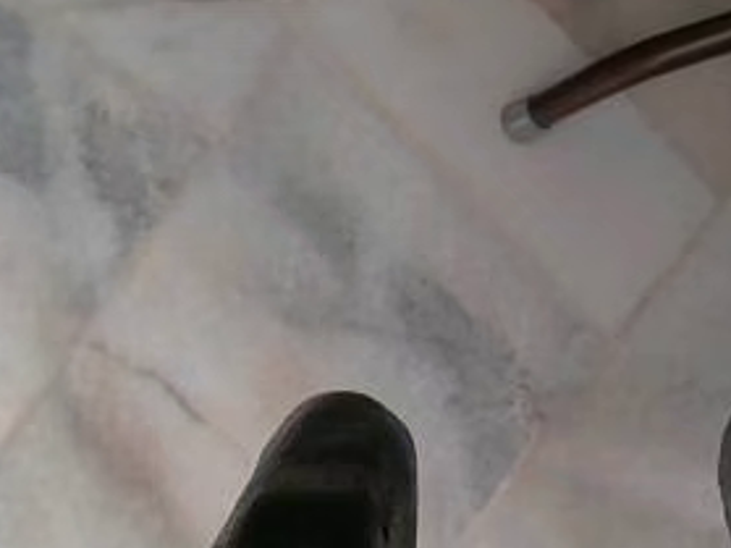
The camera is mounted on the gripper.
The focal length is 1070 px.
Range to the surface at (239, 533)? Looks like 79 mm.
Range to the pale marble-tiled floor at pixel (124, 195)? Looks like 753 mm.
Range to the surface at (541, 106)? Looks like 678 mm.
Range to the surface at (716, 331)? Looks like 658 mm.
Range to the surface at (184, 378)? Looks like 719 mm.
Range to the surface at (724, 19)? Looks like 580 mm.
